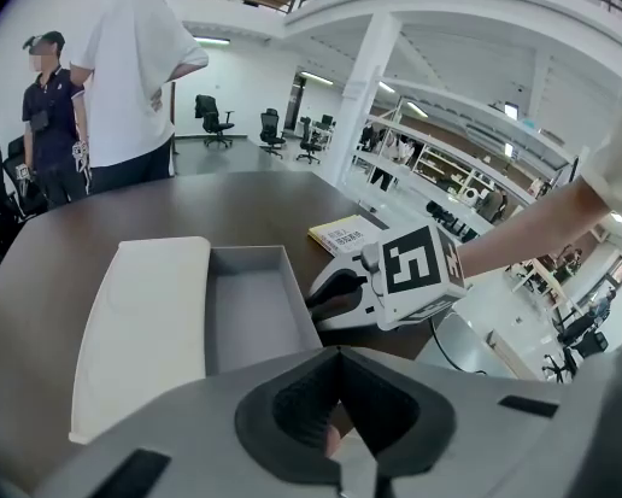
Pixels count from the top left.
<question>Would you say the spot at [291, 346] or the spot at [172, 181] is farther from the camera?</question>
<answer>spot at [172, 181]</answer>
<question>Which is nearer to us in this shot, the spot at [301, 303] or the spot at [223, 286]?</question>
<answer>spot at [301, 303]</answer>
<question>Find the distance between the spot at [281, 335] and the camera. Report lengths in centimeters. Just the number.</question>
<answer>24.2</answer>
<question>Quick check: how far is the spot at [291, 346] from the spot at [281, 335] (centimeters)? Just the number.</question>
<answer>2.1</answer>
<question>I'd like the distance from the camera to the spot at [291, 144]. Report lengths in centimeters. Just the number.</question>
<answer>488.7</answer>
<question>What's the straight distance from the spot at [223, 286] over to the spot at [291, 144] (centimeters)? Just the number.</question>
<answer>555.6</answer>
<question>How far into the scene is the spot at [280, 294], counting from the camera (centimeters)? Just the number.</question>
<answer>29.6</answer>
